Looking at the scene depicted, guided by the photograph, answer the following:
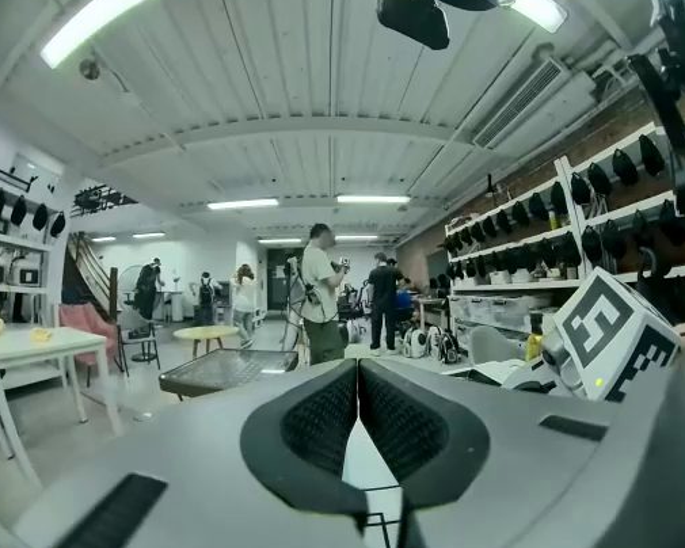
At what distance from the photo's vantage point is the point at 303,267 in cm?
164.2

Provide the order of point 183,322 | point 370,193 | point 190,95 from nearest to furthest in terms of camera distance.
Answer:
1. point 190,95
2. point 370,193
3. point 183,322

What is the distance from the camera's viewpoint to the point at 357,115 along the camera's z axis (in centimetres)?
191.7

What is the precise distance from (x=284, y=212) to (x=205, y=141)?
8.869 feet

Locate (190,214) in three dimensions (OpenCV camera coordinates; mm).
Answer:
(-3405, -1258, 3904)

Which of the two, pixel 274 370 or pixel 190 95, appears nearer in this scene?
pixel 274 370

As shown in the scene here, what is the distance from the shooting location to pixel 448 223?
399.1 centimetres

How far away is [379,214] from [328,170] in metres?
2.13

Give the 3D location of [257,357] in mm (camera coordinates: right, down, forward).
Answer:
(-563, 553, 1266)

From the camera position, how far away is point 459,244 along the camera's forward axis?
273.5 cm

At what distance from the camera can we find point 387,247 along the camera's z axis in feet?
18.47

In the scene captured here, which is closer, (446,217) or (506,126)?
(506,126)

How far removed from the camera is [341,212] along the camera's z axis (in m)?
4.64

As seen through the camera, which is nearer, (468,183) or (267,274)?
(468,183)

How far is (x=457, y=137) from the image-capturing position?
1.96 m

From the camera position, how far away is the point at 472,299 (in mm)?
2363

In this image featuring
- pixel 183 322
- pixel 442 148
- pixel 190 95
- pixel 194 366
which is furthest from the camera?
pixel 183 322

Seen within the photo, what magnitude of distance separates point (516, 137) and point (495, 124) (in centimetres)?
30.4

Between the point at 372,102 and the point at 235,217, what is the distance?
13.631 feet

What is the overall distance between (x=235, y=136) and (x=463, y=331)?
3.90 meters

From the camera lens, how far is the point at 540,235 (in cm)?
137.9

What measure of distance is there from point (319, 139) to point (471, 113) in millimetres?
1799

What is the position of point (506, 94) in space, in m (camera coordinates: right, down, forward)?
(1.665, -1.818, 1.261)
